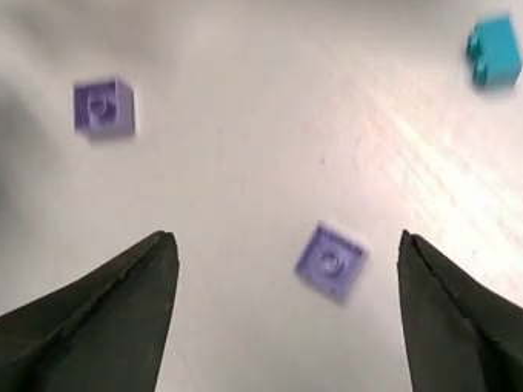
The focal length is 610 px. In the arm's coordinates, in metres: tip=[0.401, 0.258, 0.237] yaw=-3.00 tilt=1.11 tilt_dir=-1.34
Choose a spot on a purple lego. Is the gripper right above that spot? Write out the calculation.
Purple lego: at (331, 262)
Going straight down, the gripper lands at: (361, 285)
Offset right in the image ≈ -0.016 m
Offset up in the image ≈ 0.012 m
Image right, in the arm's axes = (cos(yaw), sin(yaw)) = (cos(-3.00), sin(-3.00)) = (-0.990, -0.141)
Image up, in the arm's axes = (-sin(yaw), cos(yaw)) = (0.141, -0.990)
Move = offset right × image right + offset up × image up = -0.016 × (-0.990, -0.141) + 0.012 × (0.141, -0.990) = (0.018, -0.010) m
Goal = tip + move = (0.401, 0.258) + (0.018, -0.010) = (0.419, 0.248) m
Length of the move = √(0.018² + (-0.010)²) = 0.021 m
Lined up (within 0.02 m)? 0.021 ≥ 0.02, so no
